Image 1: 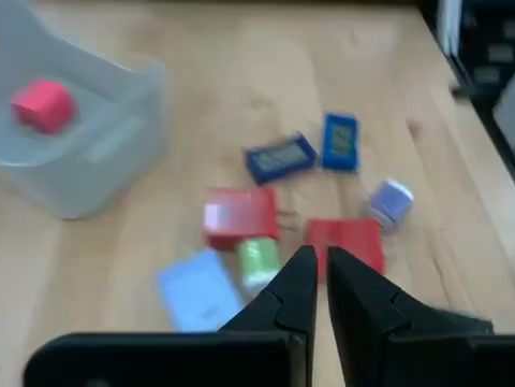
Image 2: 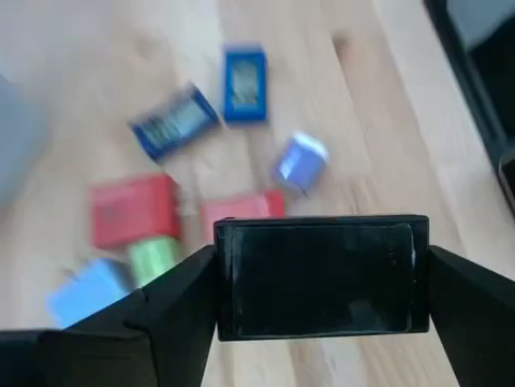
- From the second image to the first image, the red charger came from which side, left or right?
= left
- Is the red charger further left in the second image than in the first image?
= yes
